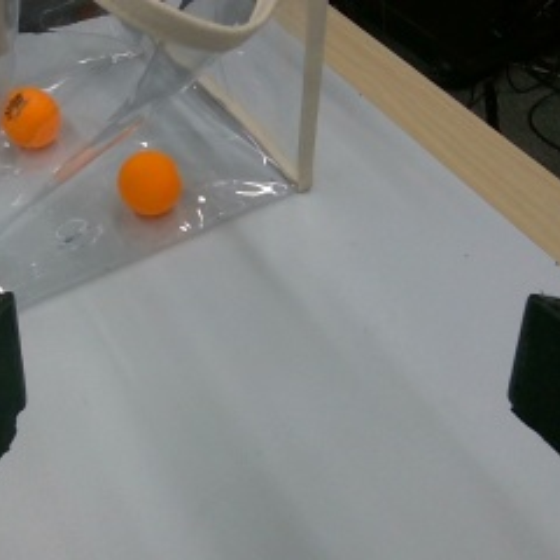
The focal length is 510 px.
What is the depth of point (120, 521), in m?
0.228
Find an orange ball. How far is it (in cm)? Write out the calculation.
Pixel: (150, 183)
Edges: (150, 150), (150, 215)
Span in pixels = 215 − 150 = 65 px
Real span ≈ 4.0 cm
Distance from the camera = focal length × real span / span in pixels = 510 × 4.0 / 65 = 31.4 cm
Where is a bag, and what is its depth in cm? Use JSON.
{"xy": [78, 127], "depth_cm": 37.8}
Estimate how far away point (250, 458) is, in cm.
24.7
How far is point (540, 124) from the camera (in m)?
1.427
